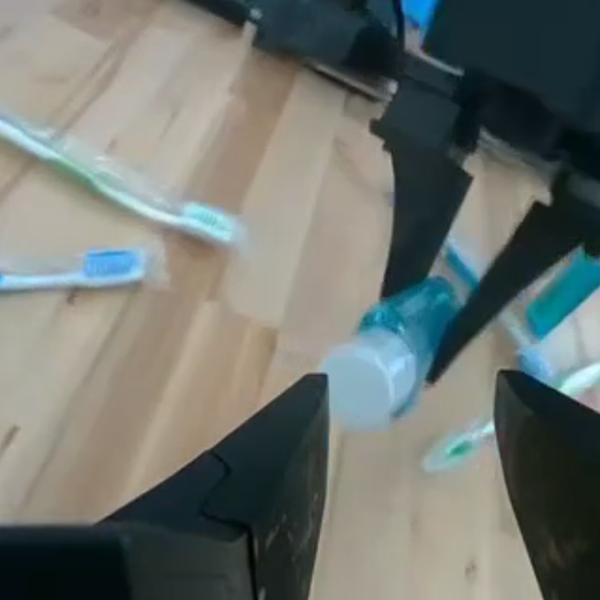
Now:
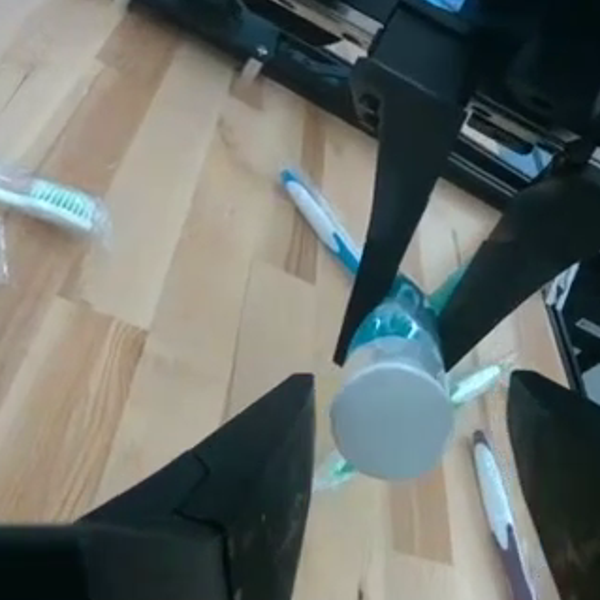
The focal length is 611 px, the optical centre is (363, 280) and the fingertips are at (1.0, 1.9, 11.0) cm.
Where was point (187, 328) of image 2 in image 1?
[311, 326]
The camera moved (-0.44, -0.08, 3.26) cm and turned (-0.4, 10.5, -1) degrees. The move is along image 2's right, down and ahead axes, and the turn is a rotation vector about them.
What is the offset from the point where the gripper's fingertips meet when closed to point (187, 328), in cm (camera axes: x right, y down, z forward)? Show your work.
Match in image 1: (311, 326)
Lens distortion: small
Without the rotation = (311, 326) rotated by (0.4, -10.5, 1) degrees = (194, 321)
Shift in x = 194 - 187 = 7 px, too small to triangulate
Depth ≈ 30.3 cm
Right of the camera = (x - centre x) * depth / focal length = (187 - 363) * 30.3 / 611 = -8.7 cm
Down from the camera = (y - centre y) * depth / focal length = (328 - 280) * 30.3 / 611 = 2.4 cm
Offset = (right, down, depth) - fingertips = (-8.7, 2.4, 30.3) - (1.0, 1.9, 11.0) = (-9.7, 0.5, 19.3) cm
Between the fingers? no
